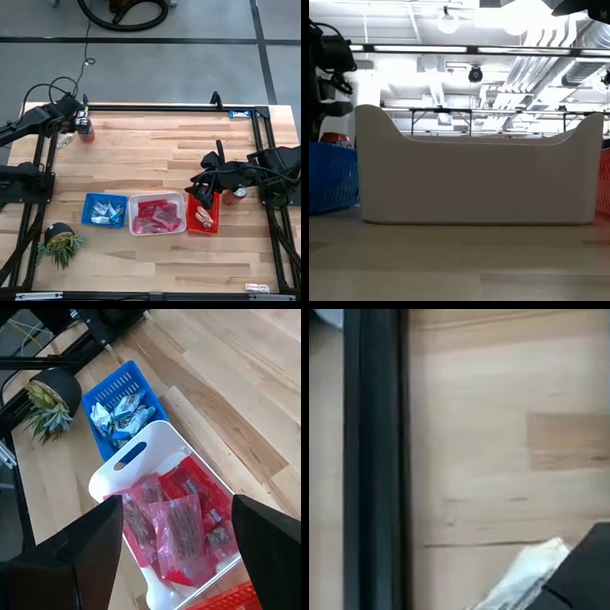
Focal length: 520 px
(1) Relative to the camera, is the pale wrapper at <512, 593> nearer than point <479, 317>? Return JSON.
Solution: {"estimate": true}
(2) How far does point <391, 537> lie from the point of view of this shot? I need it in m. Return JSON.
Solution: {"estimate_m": 0.212}
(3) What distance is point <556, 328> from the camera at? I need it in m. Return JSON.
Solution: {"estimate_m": 0.221}
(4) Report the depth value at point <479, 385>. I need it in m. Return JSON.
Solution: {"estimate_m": 0.227}
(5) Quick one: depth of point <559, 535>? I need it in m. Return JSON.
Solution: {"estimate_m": 0.206}
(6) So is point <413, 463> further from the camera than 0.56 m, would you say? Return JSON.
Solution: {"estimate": false}
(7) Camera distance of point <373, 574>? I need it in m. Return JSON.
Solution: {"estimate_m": 0.213}
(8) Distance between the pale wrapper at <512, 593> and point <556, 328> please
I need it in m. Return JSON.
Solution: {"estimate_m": 0.112}
